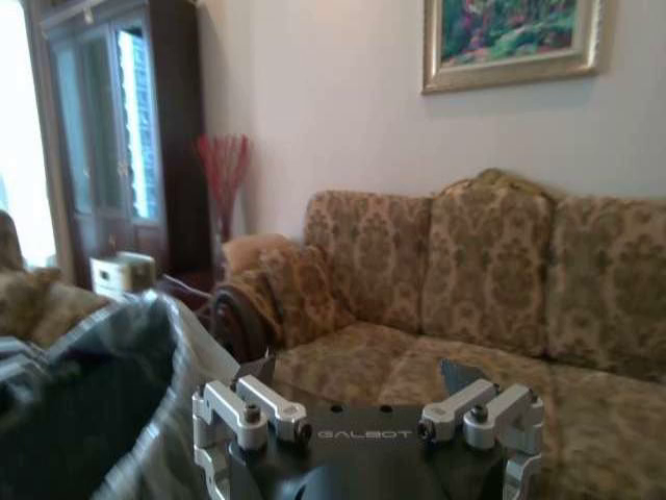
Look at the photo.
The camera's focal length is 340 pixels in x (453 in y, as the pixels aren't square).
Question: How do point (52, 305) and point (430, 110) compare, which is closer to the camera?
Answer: point (52, 305)

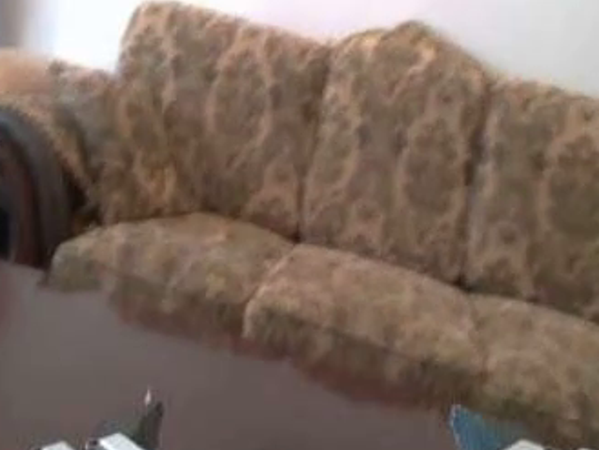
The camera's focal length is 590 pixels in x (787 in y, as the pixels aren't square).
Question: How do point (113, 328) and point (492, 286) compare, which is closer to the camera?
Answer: point (113, 328)

